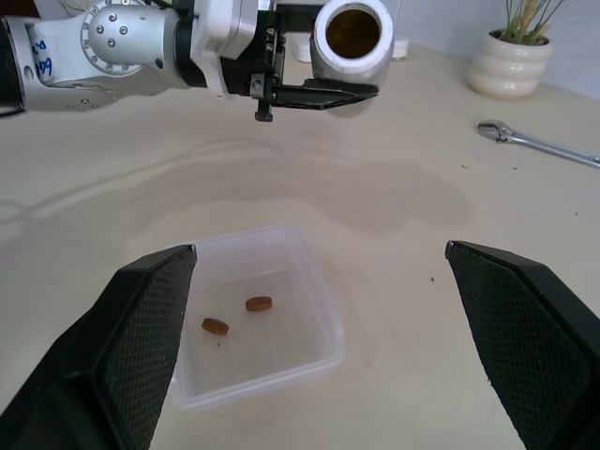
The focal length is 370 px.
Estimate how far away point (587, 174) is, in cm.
39.4
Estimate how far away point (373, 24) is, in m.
0.208
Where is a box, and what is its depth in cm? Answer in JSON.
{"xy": [253, 314], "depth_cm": 25.7}
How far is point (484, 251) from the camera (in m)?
0.088
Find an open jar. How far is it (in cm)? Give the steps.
Pixel: (352, 37)
Endpoints: (310, 42), (393, 42)
Span in pixels = 393 - 310 = 83 px
True span ~ 4.7 cm
Depth = focal length * true span / span in pixels = 370 * 4.7 / 83 = 21.0 cm
